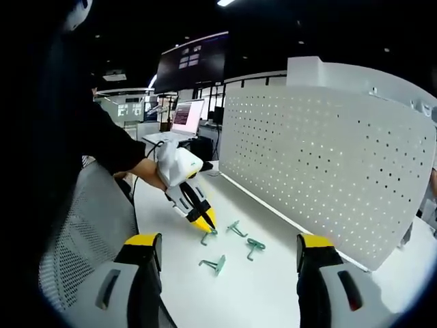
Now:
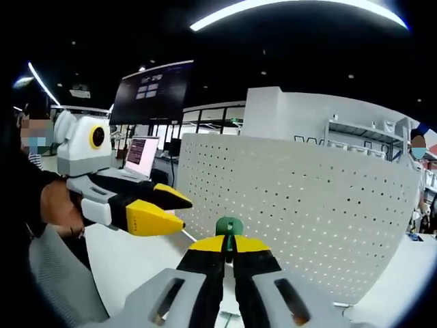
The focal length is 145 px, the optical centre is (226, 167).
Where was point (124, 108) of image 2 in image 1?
[168, 78]
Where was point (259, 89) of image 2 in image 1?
[298, 58]
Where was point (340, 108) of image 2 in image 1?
[379, 82]
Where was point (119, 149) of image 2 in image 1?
[162, 122]
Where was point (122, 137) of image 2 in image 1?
[165, 109]
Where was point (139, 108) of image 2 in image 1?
[183, 76]
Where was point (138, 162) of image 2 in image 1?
[184, 123]
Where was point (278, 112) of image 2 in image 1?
[319, 82]
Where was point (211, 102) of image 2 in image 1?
[252, 72]
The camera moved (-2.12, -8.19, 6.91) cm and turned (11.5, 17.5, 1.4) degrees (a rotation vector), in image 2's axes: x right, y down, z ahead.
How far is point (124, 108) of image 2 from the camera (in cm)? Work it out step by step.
Match in image 1: (168, 78)
Lens distortion: too large to triangulate
Depth by eye ≈ 67.2 cm
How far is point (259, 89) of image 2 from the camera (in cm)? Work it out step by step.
Match in image 1: (298, 58)
Lens distortion: too large to triangulate
Depth by eye ≈ 275.4 cm
